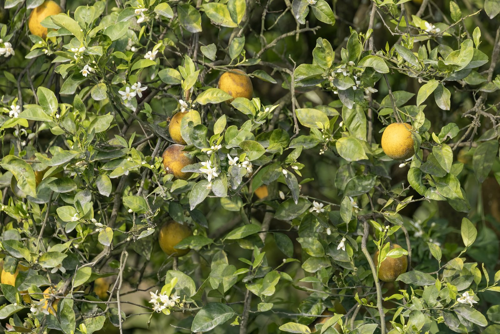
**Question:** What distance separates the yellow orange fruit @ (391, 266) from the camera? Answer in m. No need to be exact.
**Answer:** 1.61

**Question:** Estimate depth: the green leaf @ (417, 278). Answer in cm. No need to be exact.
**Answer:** 157

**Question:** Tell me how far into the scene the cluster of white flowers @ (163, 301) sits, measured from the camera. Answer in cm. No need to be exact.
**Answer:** 144

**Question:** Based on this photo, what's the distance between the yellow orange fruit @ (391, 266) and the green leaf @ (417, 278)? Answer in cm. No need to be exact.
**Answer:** 6

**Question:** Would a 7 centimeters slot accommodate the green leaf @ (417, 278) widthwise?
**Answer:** yes

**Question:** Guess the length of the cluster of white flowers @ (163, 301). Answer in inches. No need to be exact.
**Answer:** 2

